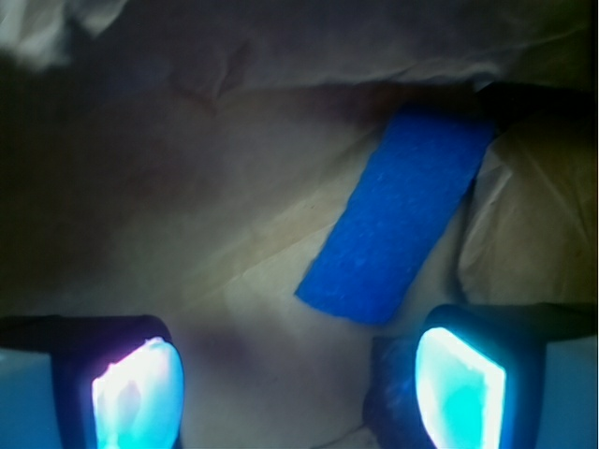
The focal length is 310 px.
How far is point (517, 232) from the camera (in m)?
0.094
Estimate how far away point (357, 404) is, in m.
0.093
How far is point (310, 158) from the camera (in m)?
0.105
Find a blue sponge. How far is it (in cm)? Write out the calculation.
Location: (416, 178)
Edge pixels: (356, 189), (440, 236)
Size in the image = sqrt((440 - 356)^2 + (236 - 189)^2) = 96 px
Physical size: about 2.6 cm
Depth = focal length * physical size / size in the image = 310 * 2.6 / 96 = 8.4 cm
